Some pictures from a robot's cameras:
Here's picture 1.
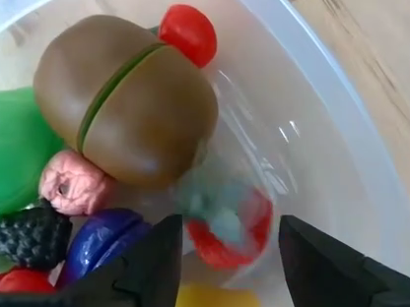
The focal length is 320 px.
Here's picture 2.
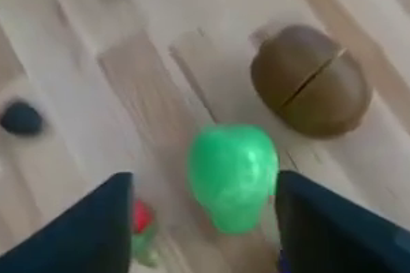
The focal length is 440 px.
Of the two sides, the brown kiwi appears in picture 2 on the right.
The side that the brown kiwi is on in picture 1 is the left.
